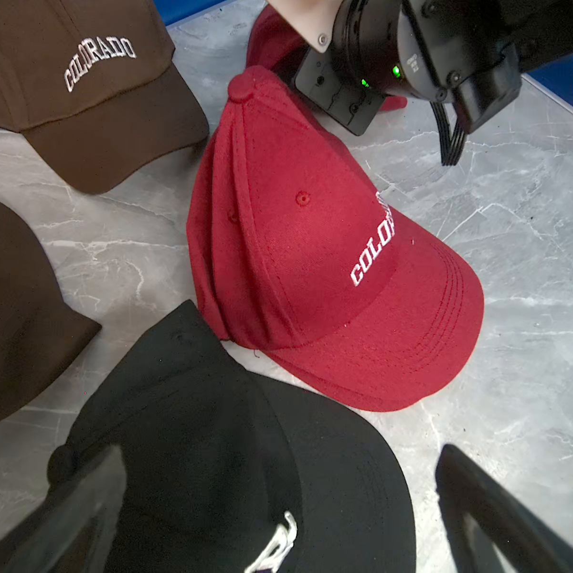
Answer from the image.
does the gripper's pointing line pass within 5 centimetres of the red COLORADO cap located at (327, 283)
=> Yes.
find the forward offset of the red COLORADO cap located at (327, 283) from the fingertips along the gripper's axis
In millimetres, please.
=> 119
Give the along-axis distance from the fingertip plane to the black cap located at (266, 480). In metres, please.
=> 0.046
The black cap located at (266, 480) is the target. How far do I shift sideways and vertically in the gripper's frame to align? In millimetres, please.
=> 9 left and 78 down
